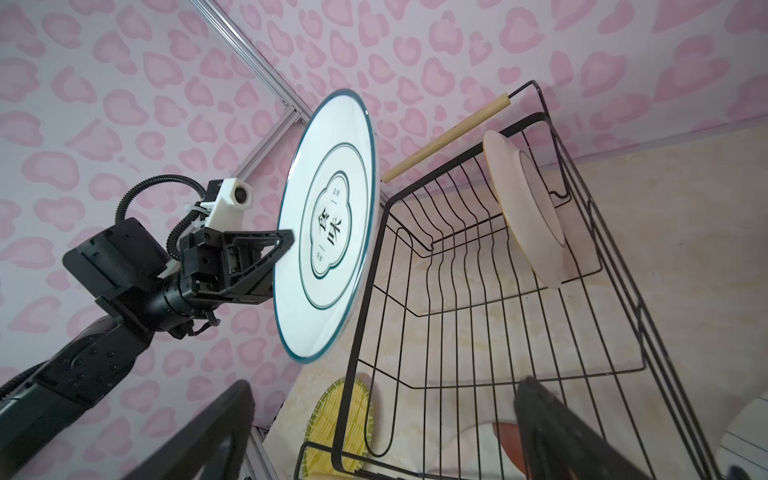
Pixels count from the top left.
### Tell me how to nudge the arm so it's aiming right at the wooden handle at pixel column 494, row 107.
(1) left by 18 cm, then down by 7 cm
(2) right by 18 cm, then up by 7 cm
(3) right by 18 cm, then down by 7 cm
(4) left by 18 cm, then up by 7 cm
(2)

### Along the approach direction, how far must the gripper still advance to reach the wooden handle at pixel column 494, row 107?
(1) 56 cm
(2) 27 cm
(3) 39 cm
(4) 19 cm
(3)

### is the dish rack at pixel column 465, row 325 left of the jaws
(1) Yes
(2) No
(2)

